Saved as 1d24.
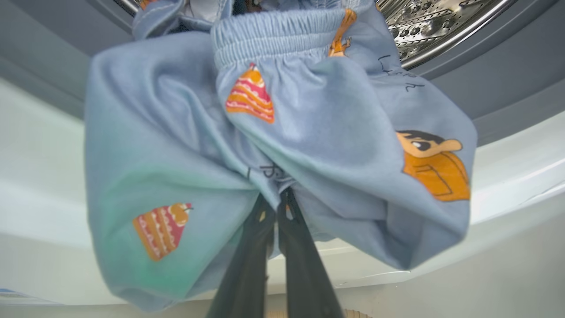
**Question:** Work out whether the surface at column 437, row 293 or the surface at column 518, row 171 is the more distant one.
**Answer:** Of the surface at column 437, row 293 and the surface at column 518, row 171, the more distant from the viewpoint is the surface at column 437, row 293.

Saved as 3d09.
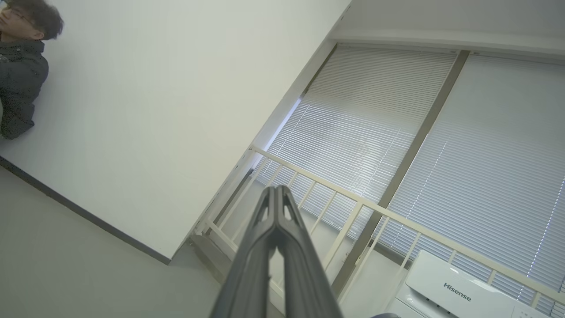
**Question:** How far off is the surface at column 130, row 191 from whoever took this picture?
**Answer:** The depth of the surface at column 130, row 191 is 118.0 centimeters.

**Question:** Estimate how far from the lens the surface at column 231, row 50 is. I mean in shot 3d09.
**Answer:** The distance from the camera to the surface at column 231, row 50 is 128.2 centimeters.

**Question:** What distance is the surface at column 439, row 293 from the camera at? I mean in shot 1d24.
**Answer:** The surface at column 439, row 293 is at a depth of 38.3 centimeters.

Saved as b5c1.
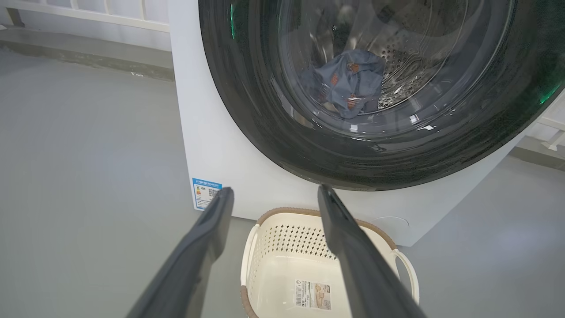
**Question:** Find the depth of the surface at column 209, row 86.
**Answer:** The depth of the surface at column 209, row 86 is 32.8 centimeters.

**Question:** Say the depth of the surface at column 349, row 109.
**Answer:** The estimated depth of the surface at column 349, row 109 from the camera is 40.9 centimeters.

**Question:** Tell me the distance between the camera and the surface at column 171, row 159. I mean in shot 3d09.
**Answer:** Relative to the camera, the surface at column 171, row 159 sits at a depth of 123.4 centimeters.

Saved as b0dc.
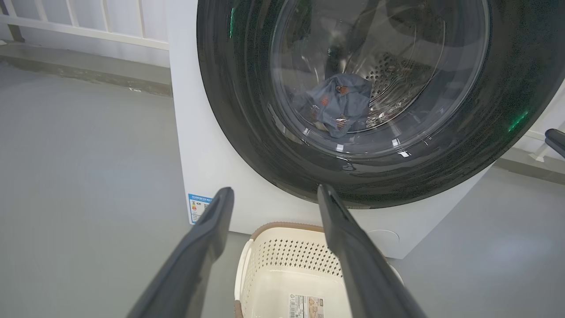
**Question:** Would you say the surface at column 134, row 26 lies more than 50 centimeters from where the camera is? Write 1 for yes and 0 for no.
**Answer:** 1

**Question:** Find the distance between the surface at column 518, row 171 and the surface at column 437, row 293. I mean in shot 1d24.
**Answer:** Measured point to point, the surface at column 518, row 171 and the surface at column 437, row 293 are 37.5 centimeters apart.

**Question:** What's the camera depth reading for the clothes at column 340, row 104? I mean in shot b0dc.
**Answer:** The clothes at column 340, row 104 lie at roughly 43.4 centimeters from the camera.

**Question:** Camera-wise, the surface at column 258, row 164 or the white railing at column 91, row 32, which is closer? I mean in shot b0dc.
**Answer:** From the camera's viewpoint, the closer of the surface at column 258, row 164 and the white railing at column 91, row 32 is the surface at column 258, row 164.

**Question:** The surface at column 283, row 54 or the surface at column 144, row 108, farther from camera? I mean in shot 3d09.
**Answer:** Between the surface at column 283, row 54 and the surface at column 144, row 108, the more distant from the lens is the surface at column 283, row 54.

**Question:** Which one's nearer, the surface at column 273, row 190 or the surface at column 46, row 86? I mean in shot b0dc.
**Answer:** Out of the surface at column 273, row 190 and the surface at column 46, row 86, closest to the camera is the surface at column 273, row 190.

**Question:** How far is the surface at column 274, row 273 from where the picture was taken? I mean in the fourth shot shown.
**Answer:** The scene depth at the surface at column 274, row 273 is 48.7 centimeters.

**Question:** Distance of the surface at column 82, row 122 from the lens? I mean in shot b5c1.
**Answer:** Measured from the camera, the surface at column 82, row 122 is 67.3 centimeters away.

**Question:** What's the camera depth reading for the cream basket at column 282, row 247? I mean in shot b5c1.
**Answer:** The distance between the lens and the cream basket at column 282, row 247 is 48.8 centimeters.

